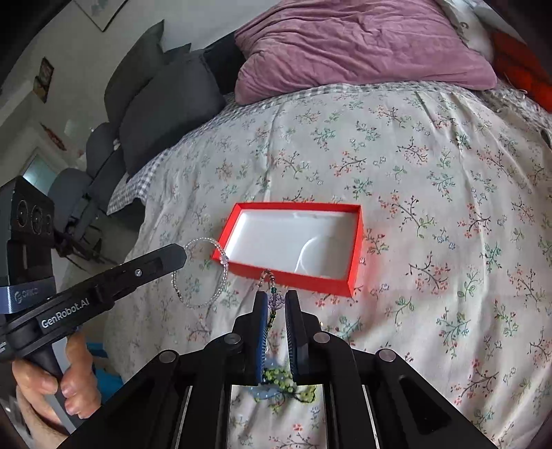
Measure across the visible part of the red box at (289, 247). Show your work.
True size ≈ 10.3 cm
Endpoints: (283, 285), (296, 203)
Size in the image = √((296 - 283)² + (285 - 203)²) = 83 px
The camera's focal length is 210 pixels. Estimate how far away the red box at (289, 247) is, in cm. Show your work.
Distance = focal length · true size / size in the image = 210 · 10.3 / 83 = 26.1 cm
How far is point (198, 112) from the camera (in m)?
0.658
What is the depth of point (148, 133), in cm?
69.7
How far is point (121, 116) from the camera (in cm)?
75.8
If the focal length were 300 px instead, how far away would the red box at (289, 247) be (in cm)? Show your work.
Distance = focal length · true size / size in the image = 300 · 10.3 / 83 = 37.2 cm
